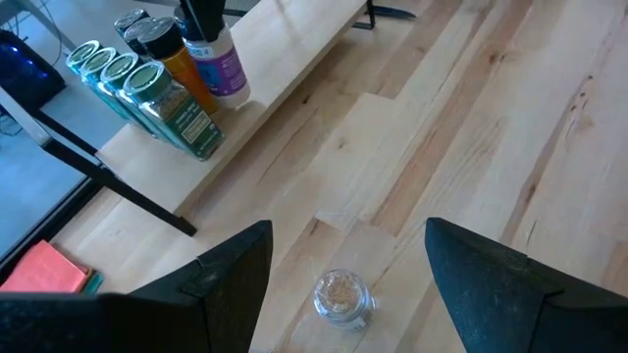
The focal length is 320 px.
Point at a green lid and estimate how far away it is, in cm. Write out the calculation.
Location: (149, 79)
Opposite edges: (129, 95), (164, 69)
Span in the image = sqrt((164 - 129)^2 + (95 - 69)^2) = 44 px
True span: about 4.0 cm
Distance from the camera = focal length * true span / span in the image = 320 * 4.0 / 44 = 29.1 cm
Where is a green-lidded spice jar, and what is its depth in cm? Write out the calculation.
Location: (162, 97)
Opposite edges: (136, 69), (211, 152)
Span in the image = sqrt((211 - 136)^2 + (152 - 69)^2) = 112 px
True span: about 10.9 cm
Distance from the camera = focal length * true span / span in the image = 320 * 10.9 / 112 = 31.1 cm
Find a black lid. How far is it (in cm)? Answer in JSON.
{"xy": [160, 39], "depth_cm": 33.0}
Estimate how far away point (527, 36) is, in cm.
39.0
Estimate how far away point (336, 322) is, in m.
0.234
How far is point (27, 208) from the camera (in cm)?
186.7
